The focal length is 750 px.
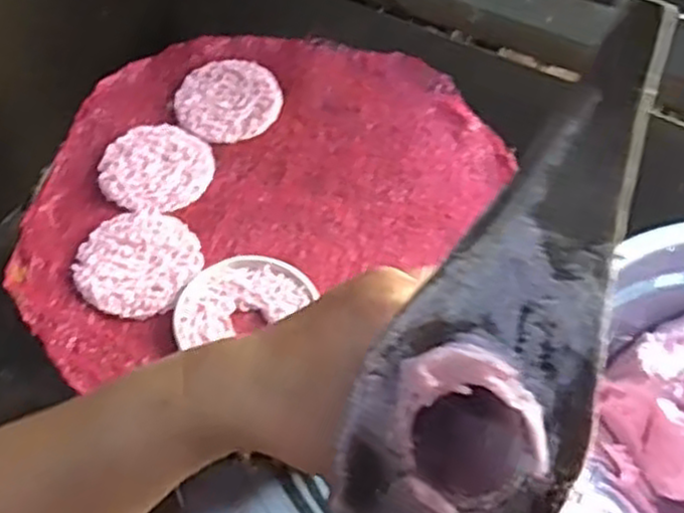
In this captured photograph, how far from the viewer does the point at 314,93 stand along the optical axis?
0.581m

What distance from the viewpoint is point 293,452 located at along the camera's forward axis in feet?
0.868

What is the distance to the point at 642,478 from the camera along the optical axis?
2.159 feet

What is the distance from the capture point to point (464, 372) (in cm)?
22.6

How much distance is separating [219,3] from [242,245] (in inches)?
20.18

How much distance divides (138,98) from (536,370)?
0.424 meters

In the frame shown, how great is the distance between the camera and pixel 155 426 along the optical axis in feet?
0.874

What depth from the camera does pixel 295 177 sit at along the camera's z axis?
0.542 meters

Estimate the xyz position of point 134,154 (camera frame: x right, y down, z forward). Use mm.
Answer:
(-153, -75, 529)

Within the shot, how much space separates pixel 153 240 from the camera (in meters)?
0.486

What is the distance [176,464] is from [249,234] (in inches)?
9.71

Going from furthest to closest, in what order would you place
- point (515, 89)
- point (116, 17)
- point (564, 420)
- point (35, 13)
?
point (515, 89)
point (116, 17)
point (35, 13)
point (564, 420)

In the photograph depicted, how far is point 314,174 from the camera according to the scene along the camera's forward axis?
546mm

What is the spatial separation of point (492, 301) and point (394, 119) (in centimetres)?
36.1

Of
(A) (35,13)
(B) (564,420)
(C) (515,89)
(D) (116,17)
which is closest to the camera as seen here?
(B) (564,420)

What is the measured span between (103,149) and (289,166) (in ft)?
0.456

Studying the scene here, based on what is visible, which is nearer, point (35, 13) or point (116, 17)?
point (35, 13)

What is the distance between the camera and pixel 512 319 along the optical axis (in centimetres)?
23.1

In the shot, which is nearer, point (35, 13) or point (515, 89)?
point (35, 13)

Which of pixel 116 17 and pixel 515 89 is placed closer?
pixel 116 17

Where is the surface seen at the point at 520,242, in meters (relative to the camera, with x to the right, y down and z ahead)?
(0.051, -0.005, 0.229)

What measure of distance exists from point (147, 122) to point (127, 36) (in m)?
0.282

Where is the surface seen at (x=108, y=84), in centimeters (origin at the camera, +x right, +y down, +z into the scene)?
(-18.5, -13.5, 56.1)
